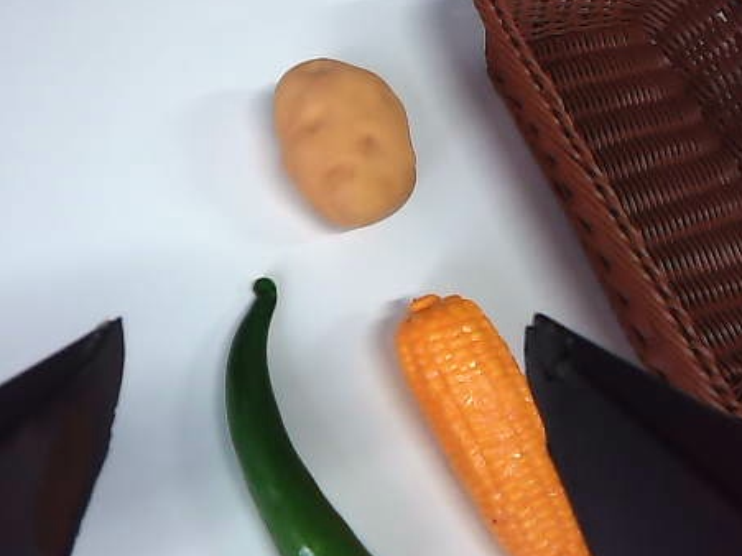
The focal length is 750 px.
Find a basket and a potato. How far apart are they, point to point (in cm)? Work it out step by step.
Basket: at (677, 160), depth ≈ 44.9 cm
Potato: at (346, 142), depth ≈ 34.6 cm
Offset across the image ≈ 20.0 cm
Depth offset = 44.9 − 34.6 = 10.3 cm
Straight-line distance = √(offset across the image² + depth offset²) = √(20.0² + 10.3²) = 22.5 cm
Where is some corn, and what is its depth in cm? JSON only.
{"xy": [494, 428], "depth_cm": 30.2}
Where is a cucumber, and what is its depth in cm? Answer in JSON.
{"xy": [283, 463], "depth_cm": 28.9}
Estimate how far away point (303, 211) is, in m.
0.395
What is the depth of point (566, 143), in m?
0.370
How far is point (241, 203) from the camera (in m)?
0.388
